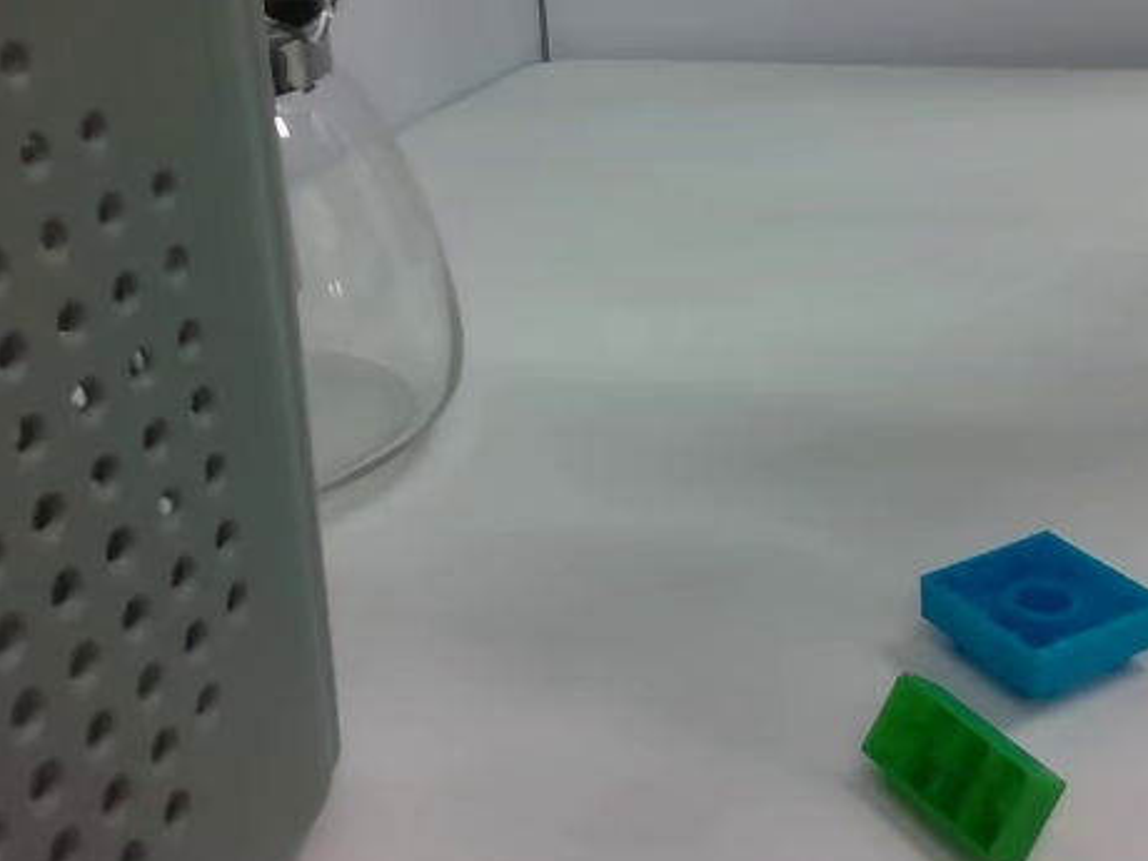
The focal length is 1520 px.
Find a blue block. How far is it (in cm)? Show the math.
Position in the image: (1034, 610)
Endpoints: (956, 648), (1134, 582)
Apparent size = sqrt((1134 - 956)^2 + (648 - 582)^2) = 190 px
Actual size: about 3.5 cm
Distance = focal length * actual size / apparent size = 1520 * 3.5 / 190 = 28.0 cm
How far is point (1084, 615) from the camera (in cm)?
28.0
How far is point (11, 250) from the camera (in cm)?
17.0
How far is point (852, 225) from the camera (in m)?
0.53
